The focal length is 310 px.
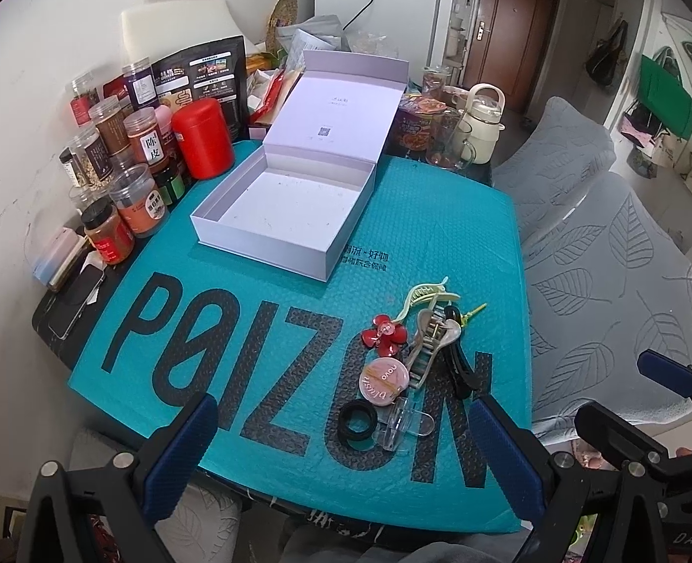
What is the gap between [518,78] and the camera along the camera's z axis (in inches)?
106.33

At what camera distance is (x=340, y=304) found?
0.389 meters

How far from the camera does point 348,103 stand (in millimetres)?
517

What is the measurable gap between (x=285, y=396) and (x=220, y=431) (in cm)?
8.4

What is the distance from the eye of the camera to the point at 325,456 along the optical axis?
0.276m

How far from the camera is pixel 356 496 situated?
24.9cm

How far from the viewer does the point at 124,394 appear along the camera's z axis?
29.2 centimetres

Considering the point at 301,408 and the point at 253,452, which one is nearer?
the point at 253,452

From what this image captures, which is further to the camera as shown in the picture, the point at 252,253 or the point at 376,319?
the point at 252,253

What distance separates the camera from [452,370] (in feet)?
1.087

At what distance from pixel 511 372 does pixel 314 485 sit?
273 mm

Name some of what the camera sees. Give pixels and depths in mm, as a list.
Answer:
- teal mailer [253, 279]: 407 mm

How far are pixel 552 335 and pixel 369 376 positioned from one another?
13.72 inches

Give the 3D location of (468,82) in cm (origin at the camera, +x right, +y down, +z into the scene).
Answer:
(155.6, -256.7, 303.8)

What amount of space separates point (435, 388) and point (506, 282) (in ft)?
0.684

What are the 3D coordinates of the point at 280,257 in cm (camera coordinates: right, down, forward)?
(-8.8, -3.3, 40.2)

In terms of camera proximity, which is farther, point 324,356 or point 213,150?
point 213,150

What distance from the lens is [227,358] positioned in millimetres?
336
